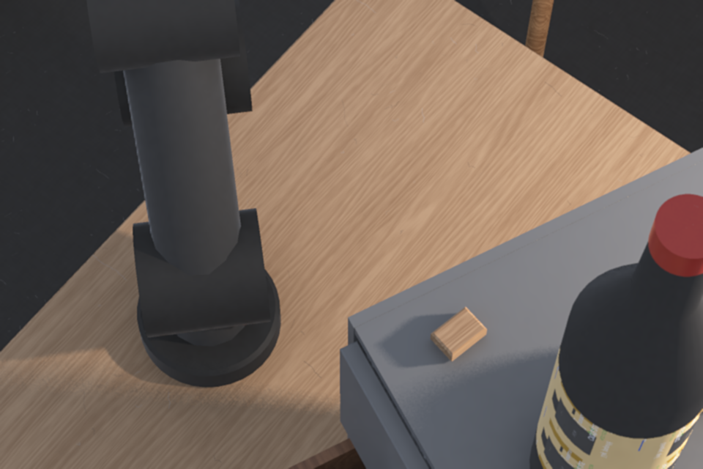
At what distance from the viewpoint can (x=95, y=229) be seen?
98.07 inches

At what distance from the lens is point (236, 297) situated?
147.6 cm

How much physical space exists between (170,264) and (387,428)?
50.1 centimetres

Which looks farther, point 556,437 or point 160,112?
point 160,112

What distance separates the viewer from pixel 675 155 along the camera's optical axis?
5.565ft

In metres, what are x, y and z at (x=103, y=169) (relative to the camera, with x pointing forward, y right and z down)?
(2.534, -0.362, -0.095)

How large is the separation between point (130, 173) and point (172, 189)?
1140 mm

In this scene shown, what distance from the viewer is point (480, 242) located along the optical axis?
1653 millimetres

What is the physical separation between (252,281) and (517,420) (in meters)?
0.511

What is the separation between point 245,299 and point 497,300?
18.93 inches

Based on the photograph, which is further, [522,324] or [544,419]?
[522,324]

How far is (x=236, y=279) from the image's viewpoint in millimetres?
1470

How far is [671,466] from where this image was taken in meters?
0.909

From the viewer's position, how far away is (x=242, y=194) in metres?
1.675

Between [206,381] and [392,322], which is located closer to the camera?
[392,322]

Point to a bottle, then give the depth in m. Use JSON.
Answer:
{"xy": [631, 357], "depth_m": 0.783}

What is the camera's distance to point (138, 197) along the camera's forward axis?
2514 mm

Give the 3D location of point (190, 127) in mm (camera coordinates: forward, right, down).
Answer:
(1367, -127, -84)
